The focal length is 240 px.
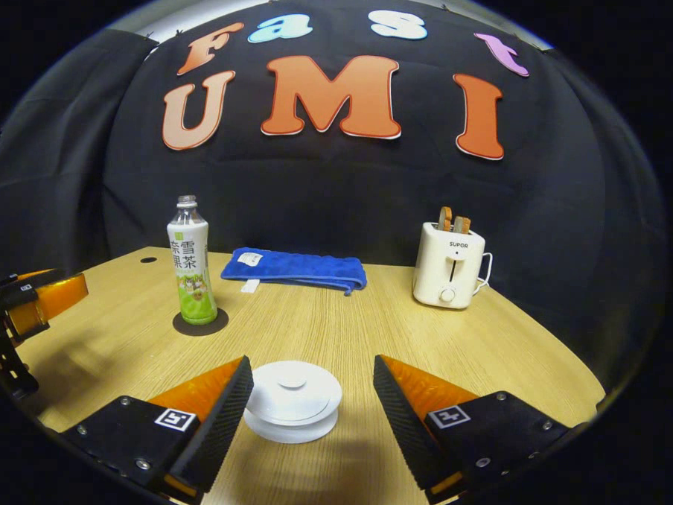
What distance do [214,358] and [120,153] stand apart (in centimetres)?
94.7

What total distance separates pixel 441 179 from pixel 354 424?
2.163 ft

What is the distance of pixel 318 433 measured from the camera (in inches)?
5.57

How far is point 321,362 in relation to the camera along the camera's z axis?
26.7 cm

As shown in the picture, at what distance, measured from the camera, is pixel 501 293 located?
692mm

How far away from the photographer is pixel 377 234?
2.179 ft

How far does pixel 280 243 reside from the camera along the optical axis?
0.675 meters

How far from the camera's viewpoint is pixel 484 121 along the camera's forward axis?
0.512 m

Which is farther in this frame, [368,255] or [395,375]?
[368,255]

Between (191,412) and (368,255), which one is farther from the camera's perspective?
(368,255)

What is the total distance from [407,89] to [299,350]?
2.415ft

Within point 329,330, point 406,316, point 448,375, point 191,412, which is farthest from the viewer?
point 406,316

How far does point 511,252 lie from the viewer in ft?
2.153

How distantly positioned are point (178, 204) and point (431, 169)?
609 mm

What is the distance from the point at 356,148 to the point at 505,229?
55.5cm

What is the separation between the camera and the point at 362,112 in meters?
0.528

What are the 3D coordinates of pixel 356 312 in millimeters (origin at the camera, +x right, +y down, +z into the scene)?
(37, 122, 417)

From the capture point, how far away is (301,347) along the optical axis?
29.6 centimetres

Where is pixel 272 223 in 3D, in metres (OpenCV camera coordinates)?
(-0.179, -0.093, 0.654)

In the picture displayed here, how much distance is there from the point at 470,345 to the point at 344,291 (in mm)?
289

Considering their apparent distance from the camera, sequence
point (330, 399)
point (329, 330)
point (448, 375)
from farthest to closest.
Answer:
point (329, 330), point (448, 375), point (330, 399)

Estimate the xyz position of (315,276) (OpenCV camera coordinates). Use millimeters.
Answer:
(-46, 61, 522)

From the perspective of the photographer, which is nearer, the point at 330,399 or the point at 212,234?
the point at 330,399
